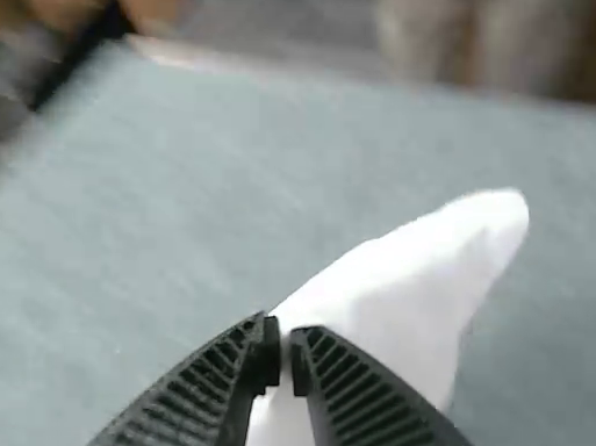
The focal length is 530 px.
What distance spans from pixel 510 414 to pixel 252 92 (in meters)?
0.346

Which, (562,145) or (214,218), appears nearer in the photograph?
(562,145)

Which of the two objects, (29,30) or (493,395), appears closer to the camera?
(493,395)

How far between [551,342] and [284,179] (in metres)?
0.235

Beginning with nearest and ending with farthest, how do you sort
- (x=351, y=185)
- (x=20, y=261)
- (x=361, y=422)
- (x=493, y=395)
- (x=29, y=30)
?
1. (x=361, y=422)
2. (x=493, y=395)
3. (x=351, y=185)
4. (x=20, y=261)
5. (x=29, y=30)

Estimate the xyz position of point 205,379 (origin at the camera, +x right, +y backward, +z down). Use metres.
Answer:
(-0.018, -0.103, 0.030)

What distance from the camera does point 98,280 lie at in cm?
48.8

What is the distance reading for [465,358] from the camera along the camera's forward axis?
0.319m

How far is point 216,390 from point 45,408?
423 millimetres

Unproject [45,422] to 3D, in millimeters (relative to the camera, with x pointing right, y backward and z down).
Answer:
(-210, -446, 167)

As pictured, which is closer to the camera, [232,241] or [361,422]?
[361,422]

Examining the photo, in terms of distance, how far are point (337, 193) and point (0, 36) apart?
2621 mm

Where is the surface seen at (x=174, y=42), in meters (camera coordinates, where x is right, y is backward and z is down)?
(-0.481, -2.112, -0.707)

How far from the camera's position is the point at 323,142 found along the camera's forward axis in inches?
17.11

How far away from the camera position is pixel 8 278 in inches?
21.34

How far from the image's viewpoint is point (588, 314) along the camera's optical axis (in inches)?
11.80

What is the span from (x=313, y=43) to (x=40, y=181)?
53.40 inches

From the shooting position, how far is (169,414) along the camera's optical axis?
9.3 cm

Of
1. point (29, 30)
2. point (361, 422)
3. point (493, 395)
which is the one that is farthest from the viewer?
point (29, 30)

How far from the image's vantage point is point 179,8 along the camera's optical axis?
2.122 m

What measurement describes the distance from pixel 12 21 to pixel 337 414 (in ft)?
9.309

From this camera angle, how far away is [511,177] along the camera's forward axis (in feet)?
1.152

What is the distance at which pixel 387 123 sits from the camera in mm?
413
